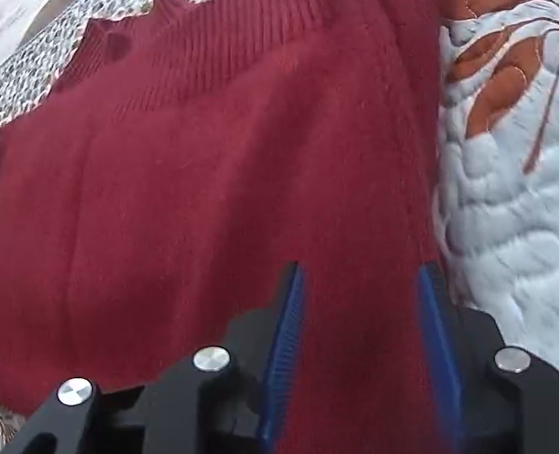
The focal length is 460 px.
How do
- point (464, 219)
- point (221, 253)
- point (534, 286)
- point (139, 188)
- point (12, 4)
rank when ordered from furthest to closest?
point (12, 4) > point (139, 188) > point (221, 253) > point (464, 219) > point (534, 286)

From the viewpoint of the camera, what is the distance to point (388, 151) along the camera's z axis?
0.17 metres

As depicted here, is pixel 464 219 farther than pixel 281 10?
No

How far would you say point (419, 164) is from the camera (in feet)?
0.56

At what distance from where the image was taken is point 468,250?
16.0cm

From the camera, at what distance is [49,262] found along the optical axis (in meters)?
0.31

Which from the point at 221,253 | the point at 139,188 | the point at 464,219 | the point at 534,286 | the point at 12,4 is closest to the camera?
the point at 534,286

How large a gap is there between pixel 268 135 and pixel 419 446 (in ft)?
0.51

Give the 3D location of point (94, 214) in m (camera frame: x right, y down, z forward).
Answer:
(-0.122, -0.005, 0.284)

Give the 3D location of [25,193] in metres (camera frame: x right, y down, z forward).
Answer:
(-0.228, -0.021, 0.361)

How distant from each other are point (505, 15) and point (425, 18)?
0.120 ft

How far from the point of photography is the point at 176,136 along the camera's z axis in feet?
0.85

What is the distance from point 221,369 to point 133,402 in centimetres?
1.9

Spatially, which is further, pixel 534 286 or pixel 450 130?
pixel 450 130

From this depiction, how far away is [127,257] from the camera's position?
25.5cm

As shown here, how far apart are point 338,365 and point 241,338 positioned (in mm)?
96

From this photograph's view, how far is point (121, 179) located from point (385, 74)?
0.588 ft

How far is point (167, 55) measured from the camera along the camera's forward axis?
30.1 centimetres

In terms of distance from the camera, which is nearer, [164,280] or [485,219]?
[485,219]

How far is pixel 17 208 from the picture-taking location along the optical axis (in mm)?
368

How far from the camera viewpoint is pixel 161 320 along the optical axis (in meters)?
0.25

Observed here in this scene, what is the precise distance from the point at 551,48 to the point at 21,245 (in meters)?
0.39

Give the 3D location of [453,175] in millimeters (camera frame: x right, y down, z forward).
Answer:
(68, -20, 169)
